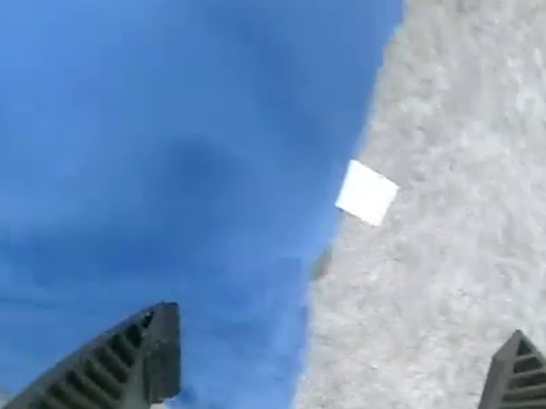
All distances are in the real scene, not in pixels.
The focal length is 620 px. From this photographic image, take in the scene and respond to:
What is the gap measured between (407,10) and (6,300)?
0.19 meters

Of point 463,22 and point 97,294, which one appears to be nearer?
point 97,294

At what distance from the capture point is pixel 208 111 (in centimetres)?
17.5

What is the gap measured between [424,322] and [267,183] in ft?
0.43

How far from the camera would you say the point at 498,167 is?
0.28m

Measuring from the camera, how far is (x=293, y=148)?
181 millimetres

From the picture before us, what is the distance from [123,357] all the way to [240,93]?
0.09 m

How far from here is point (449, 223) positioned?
0.901ft

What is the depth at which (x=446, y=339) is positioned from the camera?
0.28m

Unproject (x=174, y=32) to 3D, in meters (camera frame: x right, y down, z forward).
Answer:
(-0.028, -0.049, 0.174)

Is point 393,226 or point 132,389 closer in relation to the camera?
point 132,389

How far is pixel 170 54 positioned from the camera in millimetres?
173

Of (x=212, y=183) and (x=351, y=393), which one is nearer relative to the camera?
(x=212, y=183)

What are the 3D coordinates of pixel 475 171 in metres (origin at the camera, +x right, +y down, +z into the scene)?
(0.087, -0.014, 0.276)

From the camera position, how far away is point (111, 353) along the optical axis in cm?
11.0

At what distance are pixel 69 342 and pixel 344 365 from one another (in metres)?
0.13

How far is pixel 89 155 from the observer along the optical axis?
171 mm

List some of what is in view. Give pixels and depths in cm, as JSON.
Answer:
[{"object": "folded blue shirt", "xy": [84, 125], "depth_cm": 17.0}]
